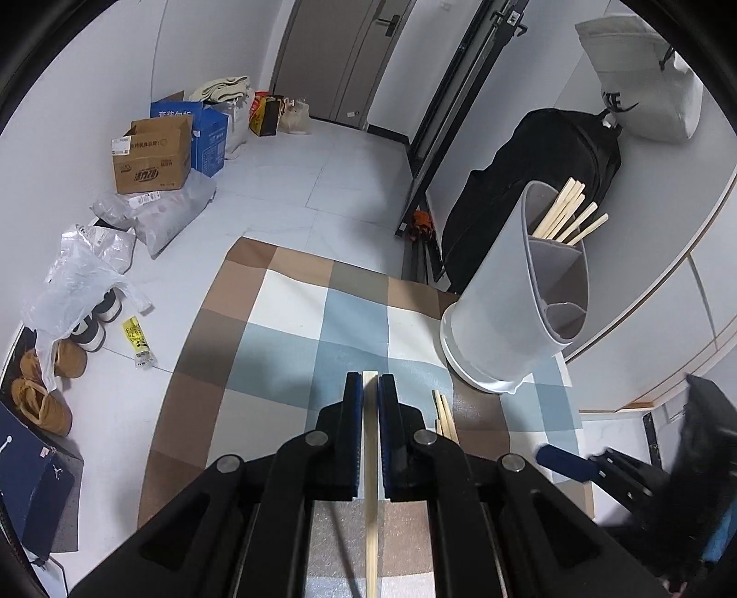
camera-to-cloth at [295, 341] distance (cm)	22.6
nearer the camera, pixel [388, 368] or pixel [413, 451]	pixel [413, 451]
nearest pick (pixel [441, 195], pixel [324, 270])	pixel [324, 270]
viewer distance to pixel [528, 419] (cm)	25.0
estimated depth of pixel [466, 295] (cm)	24.5
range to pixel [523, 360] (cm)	20.6
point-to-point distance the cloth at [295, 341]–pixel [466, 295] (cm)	15.4
